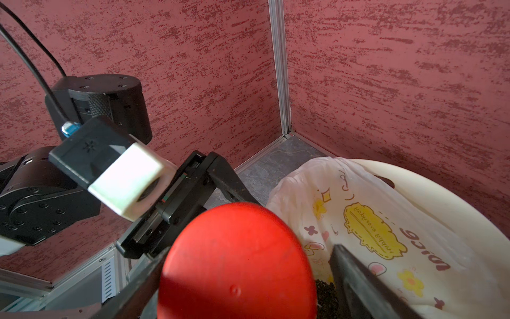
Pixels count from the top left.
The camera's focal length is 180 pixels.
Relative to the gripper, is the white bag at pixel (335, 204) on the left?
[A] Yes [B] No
[B] No
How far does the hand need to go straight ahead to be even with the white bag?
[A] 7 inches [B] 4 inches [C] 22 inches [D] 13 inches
[A] 7 inches
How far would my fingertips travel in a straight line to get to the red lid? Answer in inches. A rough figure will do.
1 inch
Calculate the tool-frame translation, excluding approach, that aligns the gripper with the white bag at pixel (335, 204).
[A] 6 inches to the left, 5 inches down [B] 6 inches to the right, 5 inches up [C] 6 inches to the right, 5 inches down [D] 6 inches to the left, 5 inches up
[C] 6 inches to the right, 5 inches down
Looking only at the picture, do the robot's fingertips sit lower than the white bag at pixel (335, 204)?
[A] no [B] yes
[B] yes
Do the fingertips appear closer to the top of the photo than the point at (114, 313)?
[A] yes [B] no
[A] yes
